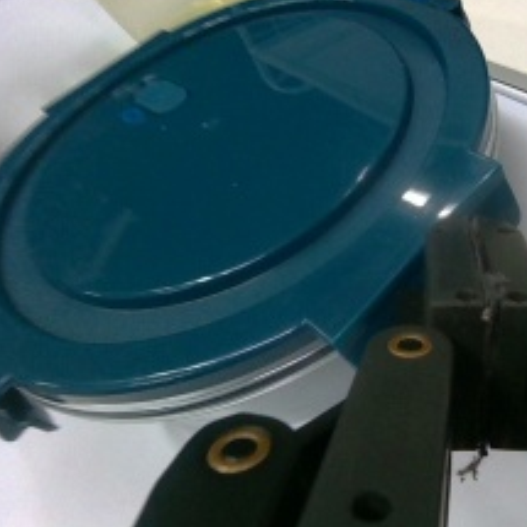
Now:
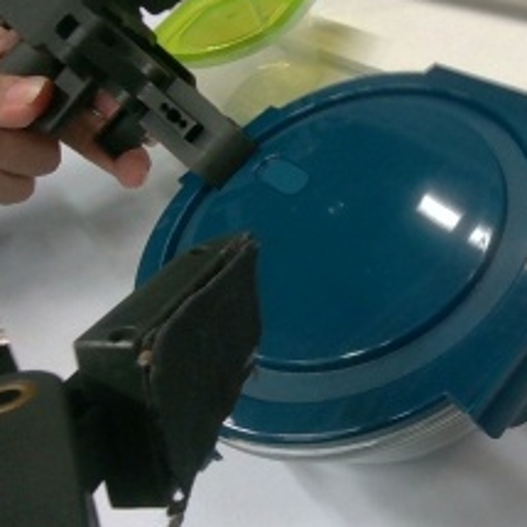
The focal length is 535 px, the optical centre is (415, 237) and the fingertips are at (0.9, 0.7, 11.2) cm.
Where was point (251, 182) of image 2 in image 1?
[123, 103]
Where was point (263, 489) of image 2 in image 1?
[145, 462]
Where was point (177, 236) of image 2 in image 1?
[31, 163]
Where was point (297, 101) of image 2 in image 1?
[193, 21]
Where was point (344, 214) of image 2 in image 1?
[218, 129]
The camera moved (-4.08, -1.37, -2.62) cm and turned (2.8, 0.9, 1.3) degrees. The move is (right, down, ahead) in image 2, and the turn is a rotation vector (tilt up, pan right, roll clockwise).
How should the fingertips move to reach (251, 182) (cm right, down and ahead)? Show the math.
Same point in image 1: (123, 103)
Lens distortion: small
Corrected for the turn = (123, 103) rotated by (-2.8, -0.9, -1.3) degrees = (113, 136)
Shift in x = 113 - 251 = -138 px
Pixels from centre = 113 - 415 = -302 px
Depth = (focal length * move right - pixels from centre * move ahead) / shift = (535 * (-4.08) - (-302) * (-2.62)) / (-138) = (-2182.8 - 791.24) / (-138) = -2974.04 / (-138) = 21.6 cm
Right of the camera = (x - centre x) * depth / focal length = (251 - 415) * 21.6 / 535 = -6.6 cm
Down from the camera = (y - centre y) * depth / focal length = (182 - 237) * 21.6 / 535 = -2.2 cm
Offset = (right, down, depth) - fingertips = (-6.6, -2.2, 21.6) - (0.9, 0.7, 11.2) = (-7.5, -2.9, 10.4) cm
Would the fingertips close on that exact spot? no
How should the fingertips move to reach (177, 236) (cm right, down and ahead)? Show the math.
Same point in image 1: (31, 163)
Lens distortion: small
Corrected for the turn = (31, 163) rotated by (-2.8, -0.9, -1.3) degrees = (19, 198)
Shift in x = 19 - 177 = -158 px
Pixels from centre = 19 - 415 = -396 px
Depth = (focal length * move right - pixels from centre * move ahead) / shift = (535 * (-4.08) - (-396) * (-2.62)) / (-158) = (-2182.8 - 1037.52) / (-158) = -3220.32 / (-158) = 20.4 cm
Right of the camera = (x - centre x) * depth / focal length = (177 - 415) * 20.4 / 535 = -9.1 cm
Down from the camera = (y - centre y) * depth / focal length = (236 - 237) * 20.4 / 535 = 0.0 cm
Offset = (right, down, depth) - fingertips = (-9.1, 0.0, 20.4) - (0.9, 0.7, 11.2) = (-10.0, -0.7, 9.2) cm
Would the fingertips close on that exact spot? no
